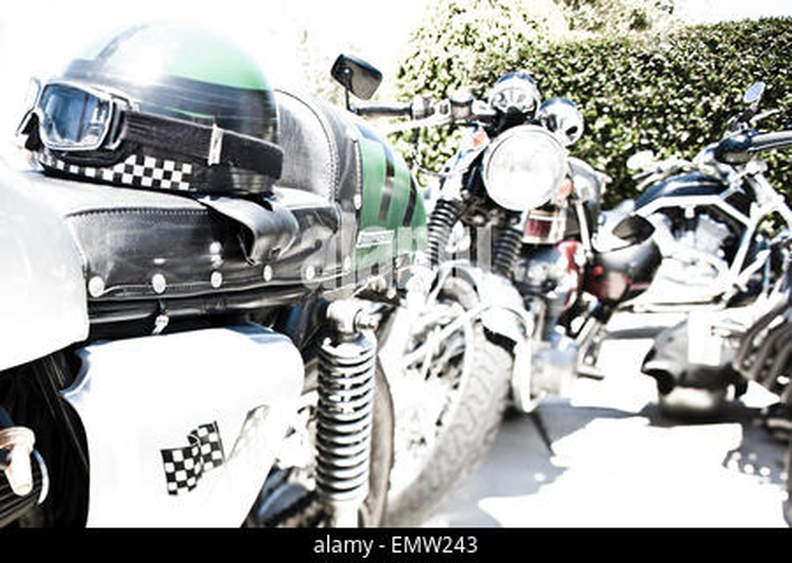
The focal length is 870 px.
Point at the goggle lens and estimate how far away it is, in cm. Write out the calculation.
Position in the image: (73, 118)
Edges: (39, 108), (108, 129)
Size in the image = √((108 − 39)² + (129 − 108)²) = 72 px
True size ≈ 7.5 cm
Depth = focal length × true size / size in the image = 870 × 7.5 / 72 = 90.6 cm
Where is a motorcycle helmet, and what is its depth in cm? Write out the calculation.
Position in the image: (159, 116)
Edges: (29, 109), (275, 120)
Size in the image = √((275 − 29)² + (120 − 109)²) = 246 px
True size ≈ 25.9 cm
Depth = focal length × true size / size in the image = 870 × 25.9 / 246 = 91.6 cm
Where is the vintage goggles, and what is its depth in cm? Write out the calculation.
Position in the image: (125, 122)
Edges: (30, 108), (280, 157)
Size in the image = √((280 − 30)² + (157 − 108)²) = 255 px
True size ≈ 26.5 cm
Depth = focal length × true size / size in the image = 870 × 26.5 / 255 = 90.4 cm
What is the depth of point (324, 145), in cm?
111.6
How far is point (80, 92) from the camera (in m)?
0.896
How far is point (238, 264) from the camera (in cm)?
95.8
